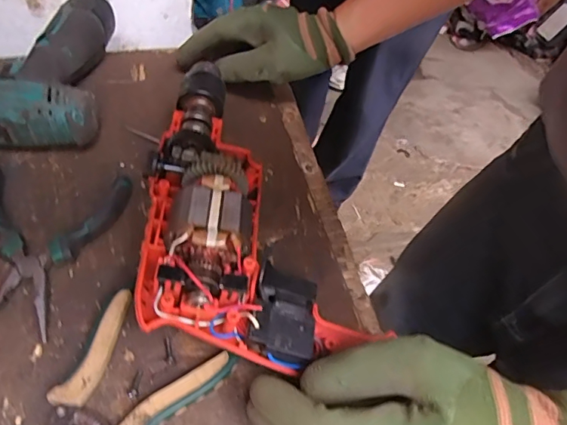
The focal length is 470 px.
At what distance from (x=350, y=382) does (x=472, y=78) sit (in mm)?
1977

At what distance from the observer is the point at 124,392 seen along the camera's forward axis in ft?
0.931

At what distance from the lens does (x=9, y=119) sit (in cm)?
36.0

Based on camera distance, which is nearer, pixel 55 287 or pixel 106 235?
pixel 55 287

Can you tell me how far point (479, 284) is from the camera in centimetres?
56.4

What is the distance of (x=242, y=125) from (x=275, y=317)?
0.727 ft

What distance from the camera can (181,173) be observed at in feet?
1.183

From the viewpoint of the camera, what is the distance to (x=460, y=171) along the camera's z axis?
1606mm

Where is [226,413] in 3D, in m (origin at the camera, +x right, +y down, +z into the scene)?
(-0.036, 0.127, 0.288)

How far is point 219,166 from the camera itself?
344mm

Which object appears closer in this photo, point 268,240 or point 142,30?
point 268,240

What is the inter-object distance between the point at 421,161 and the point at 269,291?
1444mm

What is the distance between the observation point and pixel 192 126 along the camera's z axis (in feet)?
1.242

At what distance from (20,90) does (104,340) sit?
22.5cm

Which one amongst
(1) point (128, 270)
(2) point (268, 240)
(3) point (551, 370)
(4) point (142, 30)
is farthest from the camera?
(4) point (142, 30)

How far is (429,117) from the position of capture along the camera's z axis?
186.2 centimetres

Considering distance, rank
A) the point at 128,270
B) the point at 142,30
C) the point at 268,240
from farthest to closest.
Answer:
the point at 142,30
the point at 268,240
the point at 128,270

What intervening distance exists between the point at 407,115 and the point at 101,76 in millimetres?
1540

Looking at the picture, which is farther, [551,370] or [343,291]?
[551,370]

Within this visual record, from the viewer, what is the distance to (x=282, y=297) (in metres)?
0.310

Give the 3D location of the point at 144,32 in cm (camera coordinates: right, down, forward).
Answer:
(-17.0, -22.0, 56.1)

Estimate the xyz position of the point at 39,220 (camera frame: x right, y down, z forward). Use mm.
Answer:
(-196, 6, 356)

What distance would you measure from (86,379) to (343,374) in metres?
0.155
